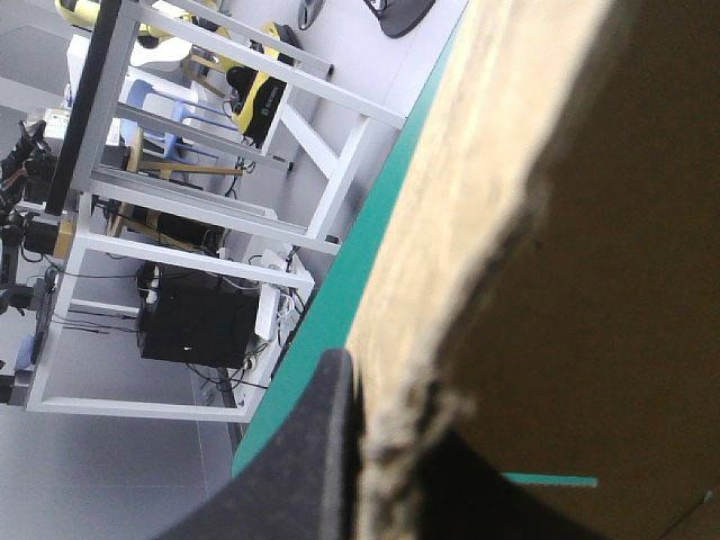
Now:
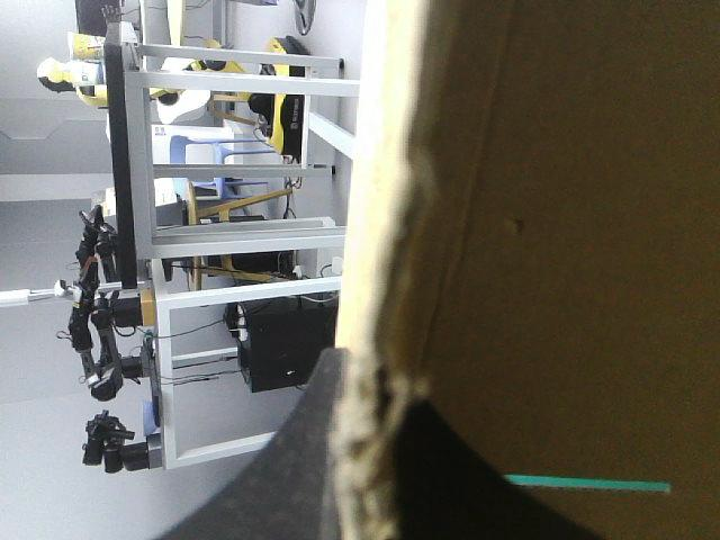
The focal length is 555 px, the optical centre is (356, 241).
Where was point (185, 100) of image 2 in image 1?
[164, 48]
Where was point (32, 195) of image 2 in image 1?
out of view
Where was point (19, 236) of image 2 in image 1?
out of view
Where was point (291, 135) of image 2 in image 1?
[259, 119]
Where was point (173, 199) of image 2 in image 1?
[115, 142]
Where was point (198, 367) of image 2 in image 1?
[91, 316]
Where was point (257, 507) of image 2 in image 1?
on the gripper
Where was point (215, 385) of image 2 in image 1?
[103, 339]
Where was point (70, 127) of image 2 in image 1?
[30, 34]
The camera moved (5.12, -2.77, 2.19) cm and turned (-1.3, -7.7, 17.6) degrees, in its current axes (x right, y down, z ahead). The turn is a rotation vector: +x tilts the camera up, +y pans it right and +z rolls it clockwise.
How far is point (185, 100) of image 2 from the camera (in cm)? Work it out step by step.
Same point in image 1: (164, 48)
Lens distortion: small
Corrected for the turn = (164, 48) rotated by (1.3, 7.7, -17.6) degrees = (194, 96)
Parallax in x = 194 − 185 = 9 px, too small to triangulate
Estimated depth ≈ 359.1 cm
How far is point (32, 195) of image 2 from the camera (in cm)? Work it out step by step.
Same point in image 1: out of view, so can't triangulate
Estimated depth ≈ 534.2 cm
